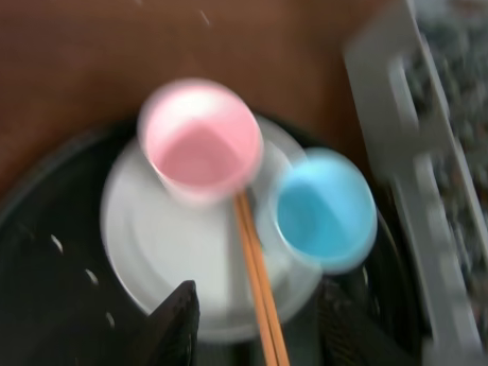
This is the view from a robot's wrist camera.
Using the round black tray at pixel (22, 317) as the anchor, which vertical direction in the image is the cup? Choose up or down.
(A) up (B) down
-> (A) up
Where the round black tray at pixel (22, 317) is the reference, is the cup right or left of it in the photo?
(A) left (B) right
-> (B) right
